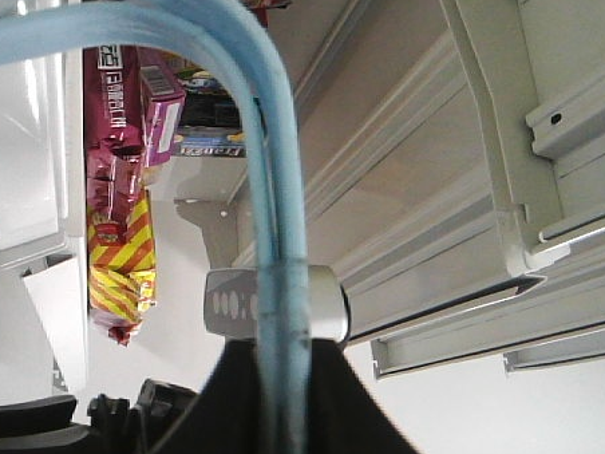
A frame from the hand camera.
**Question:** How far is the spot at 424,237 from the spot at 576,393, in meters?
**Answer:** 1.317

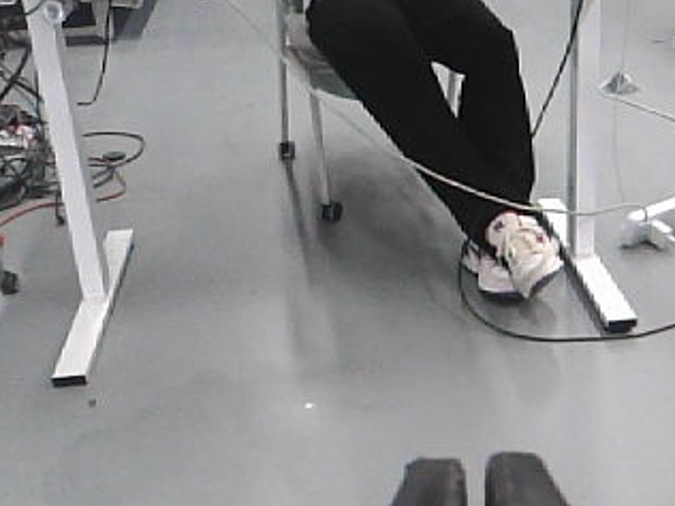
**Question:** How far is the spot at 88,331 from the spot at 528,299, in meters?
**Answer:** 0.897

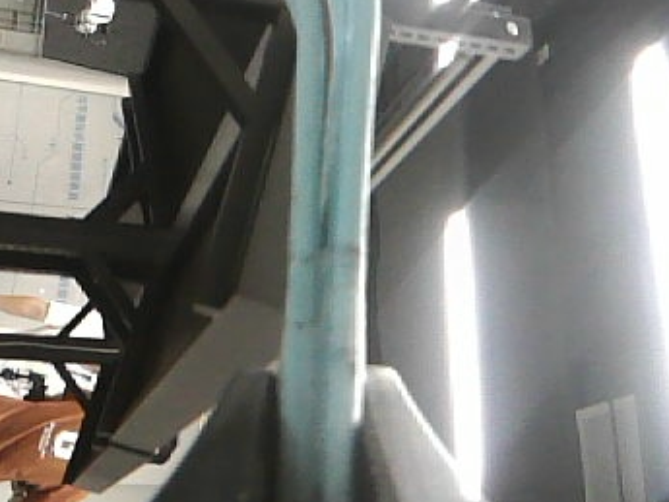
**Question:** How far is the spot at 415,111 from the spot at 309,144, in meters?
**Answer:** 1.335

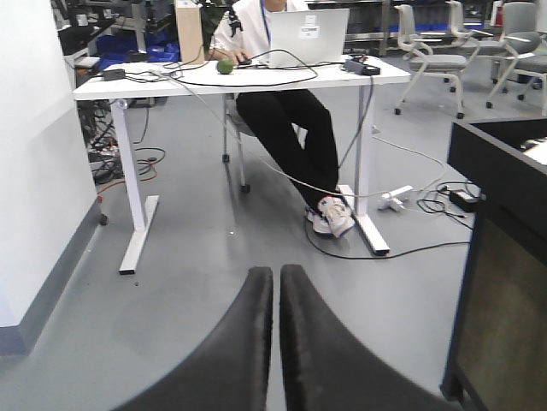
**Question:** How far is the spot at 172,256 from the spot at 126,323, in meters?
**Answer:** 0.408

